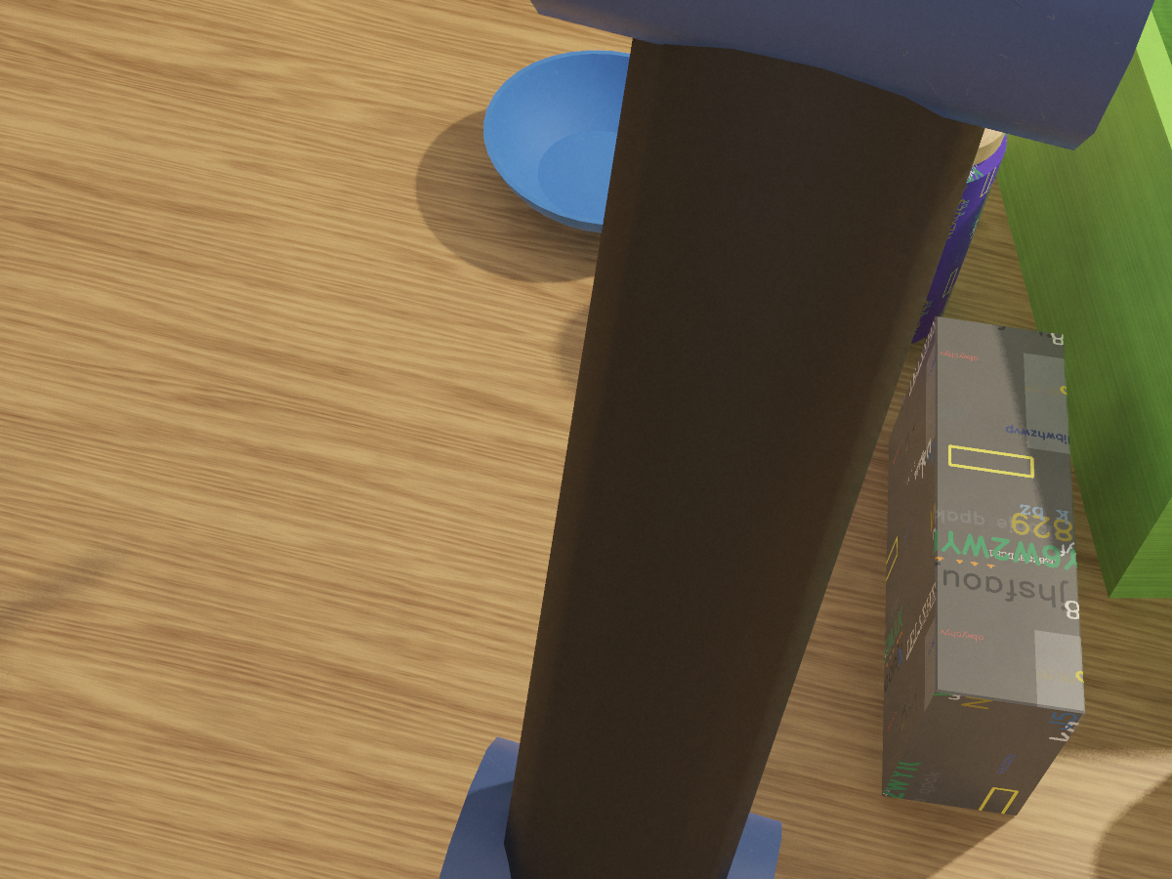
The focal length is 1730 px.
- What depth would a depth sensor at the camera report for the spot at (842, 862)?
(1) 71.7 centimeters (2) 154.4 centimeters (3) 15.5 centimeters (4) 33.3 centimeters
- (1)
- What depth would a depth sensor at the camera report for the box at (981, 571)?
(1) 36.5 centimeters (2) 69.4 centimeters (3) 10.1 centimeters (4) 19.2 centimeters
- (2)
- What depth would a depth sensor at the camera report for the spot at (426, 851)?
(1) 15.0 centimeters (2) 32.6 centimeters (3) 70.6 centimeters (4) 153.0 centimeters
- (3)
